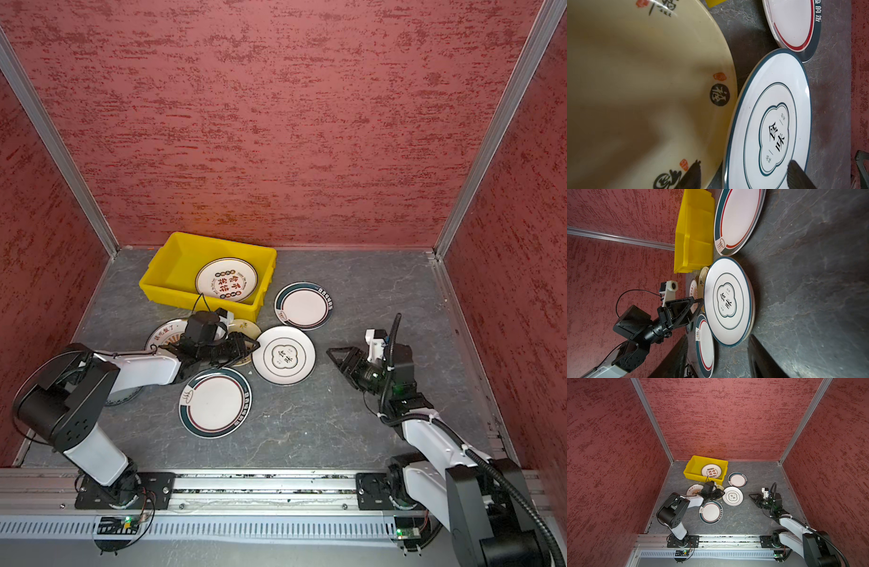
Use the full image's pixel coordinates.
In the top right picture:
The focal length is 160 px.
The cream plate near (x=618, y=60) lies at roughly 10 cm from the camera.
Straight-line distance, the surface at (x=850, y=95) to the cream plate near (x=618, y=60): 64 cm.
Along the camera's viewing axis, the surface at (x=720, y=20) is 15 cm out.
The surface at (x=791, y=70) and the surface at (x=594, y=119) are 18 cm apart.
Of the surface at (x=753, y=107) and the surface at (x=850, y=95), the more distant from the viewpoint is the surface at (x=850, y=95).
